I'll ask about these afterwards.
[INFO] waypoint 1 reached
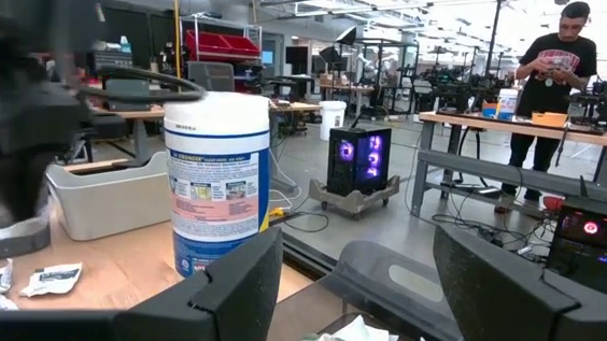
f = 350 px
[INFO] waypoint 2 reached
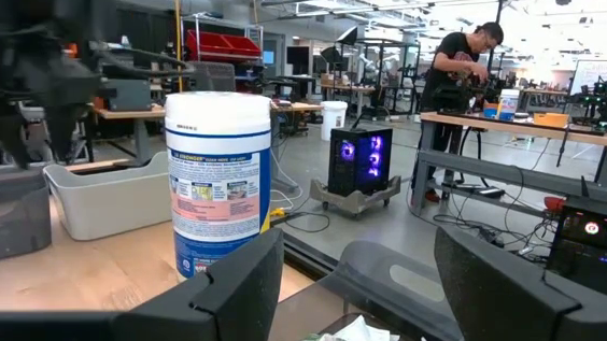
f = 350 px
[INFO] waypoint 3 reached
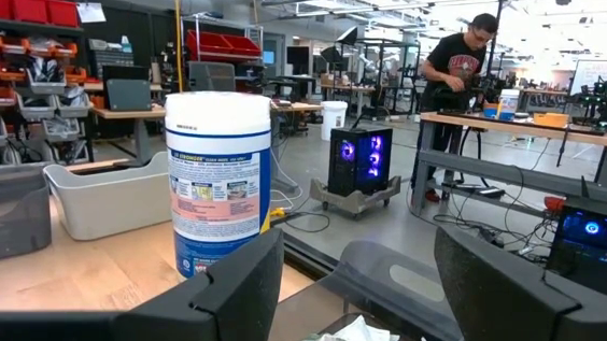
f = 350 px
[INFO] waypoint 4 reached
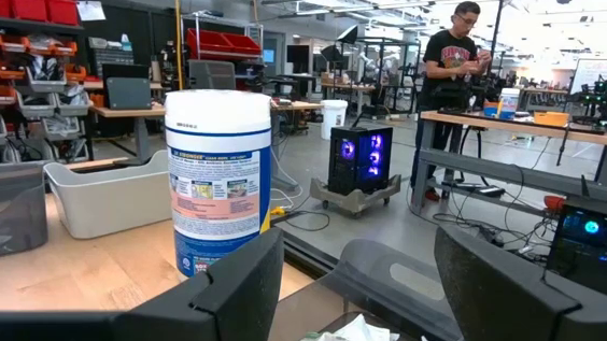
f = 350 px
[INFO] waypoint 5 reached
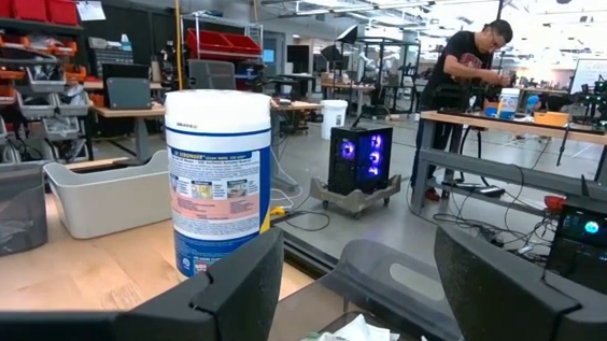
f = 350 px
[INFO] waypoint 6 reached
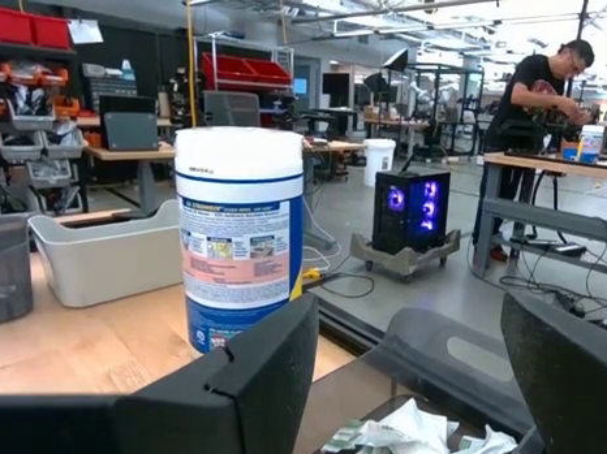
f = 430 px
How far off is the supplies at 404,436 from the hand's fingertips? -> 20.4 centimeters.
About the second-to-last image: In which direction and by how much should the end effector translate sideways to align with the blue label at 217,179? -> 11.5 centimeters to the left.
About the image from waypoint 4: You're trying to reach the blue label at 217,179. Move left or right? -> Left.
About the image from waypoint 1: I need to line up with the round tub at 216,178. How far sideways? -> 11.8 centimeters to the left.
